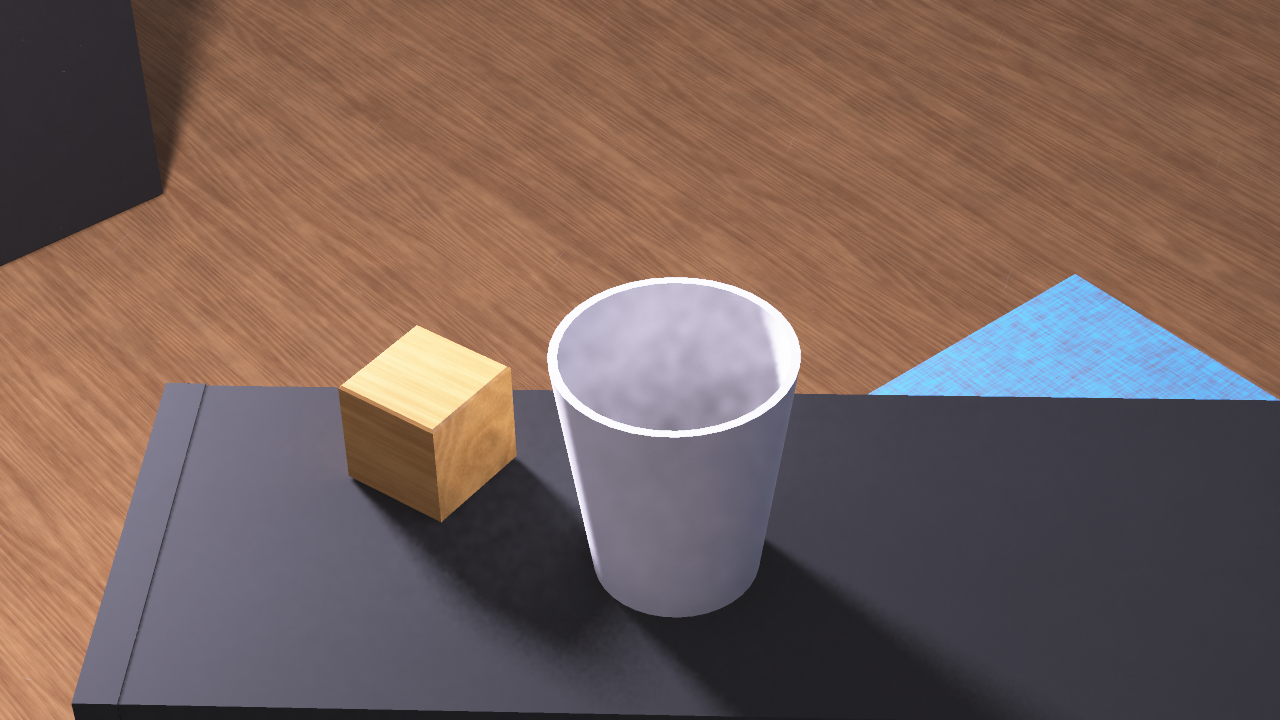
Seen from the camera, the spot at pixel (252, 29) lies at a depth of 330 cm.
From the viewpoint of this photo, the cup at (682, 486) is 77 cm away.
Depth comparison of the spot at pixel (1141, 389) and the cube at (428, 422): the farther is the spot at pixel (1141, 389).
Of the spot at pixel (879, 534) and the spot at pixel (532, 320), the lower depth value goes to the spot at pixel (879, 534).
A straight line from the cube at (428, 422) to the spot at pixel (252, 29) would be 255 cm long.
Relative to the camera, the spot at pixel (1278, 393) sits at a depth of 270 cm.
The estimated distance from the cup at (682, 486) to the spot at pixel (879, 534) is 10 cm.
The real-world distance between the spot at pixel (1043, 407) and the spot at pixel (1278, 393) is approximately 188 cm.
